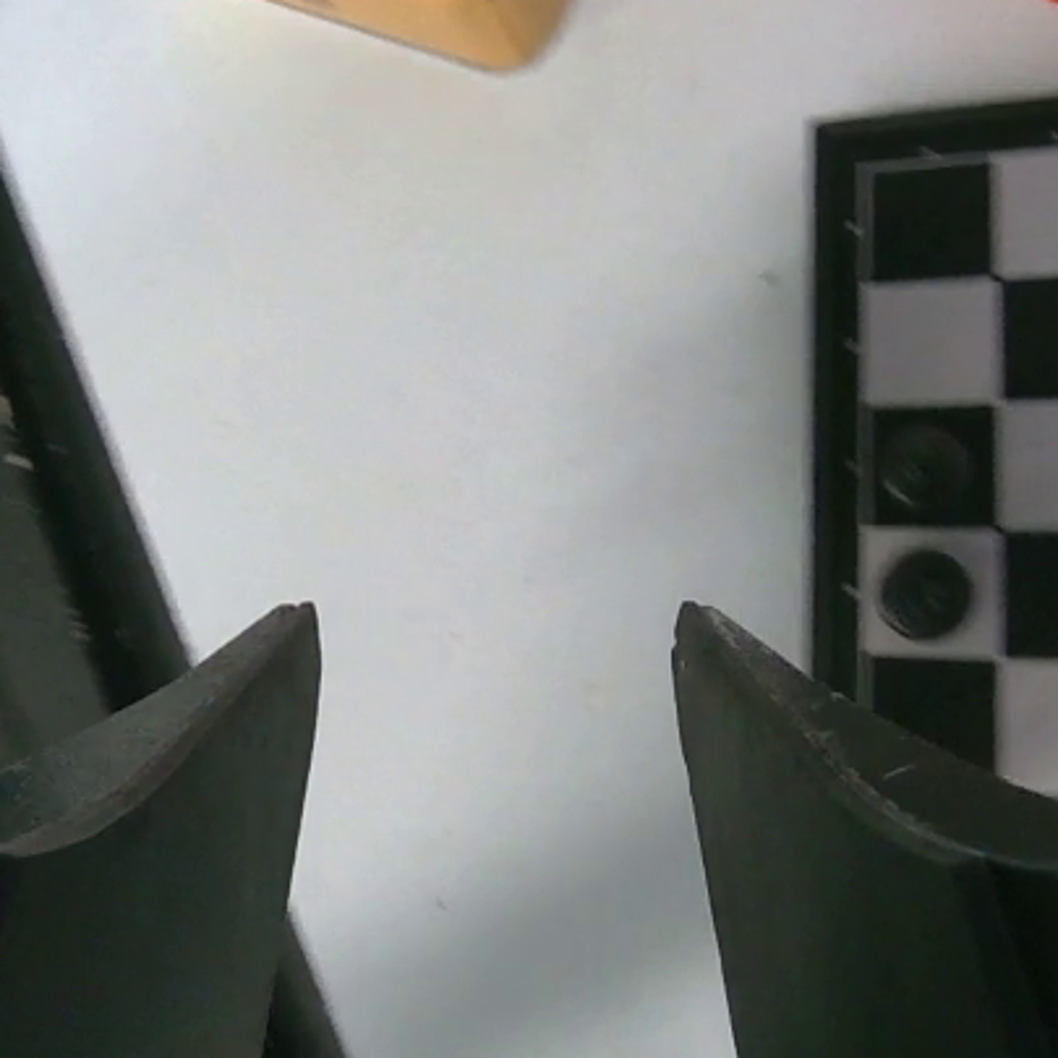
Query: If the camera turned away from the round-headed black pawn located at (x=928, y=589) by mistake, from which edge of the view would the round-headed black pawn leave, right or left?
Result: right
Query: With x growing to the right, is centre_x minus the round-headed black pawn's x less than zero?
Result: yes
